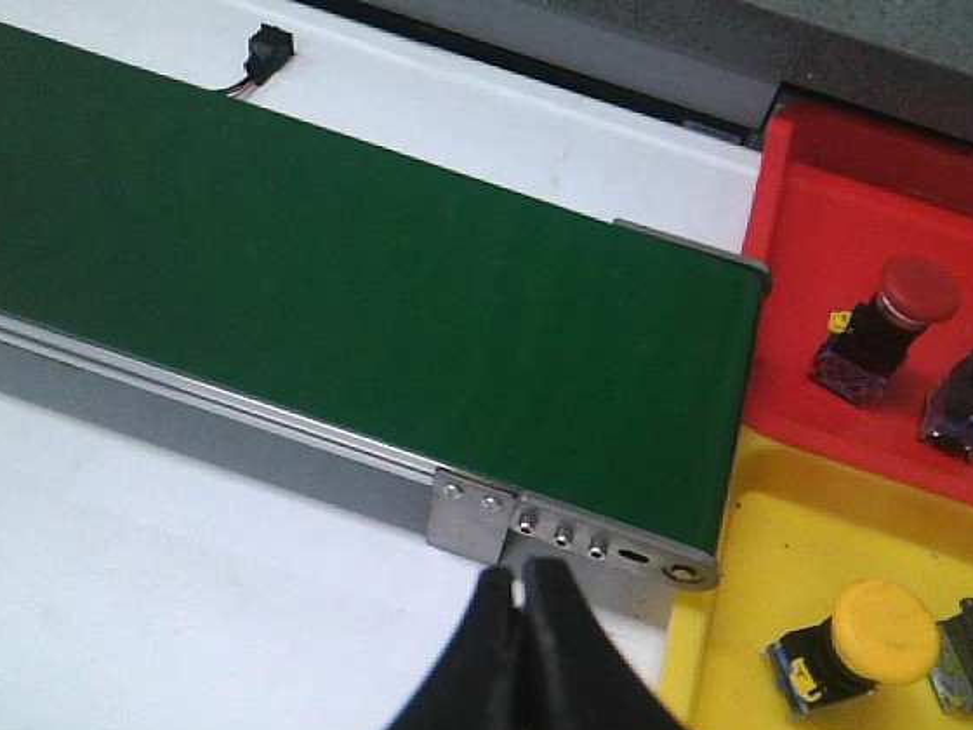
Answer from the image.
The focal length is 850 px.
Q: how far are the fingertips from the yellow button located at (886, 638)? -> approximately 0.225 m
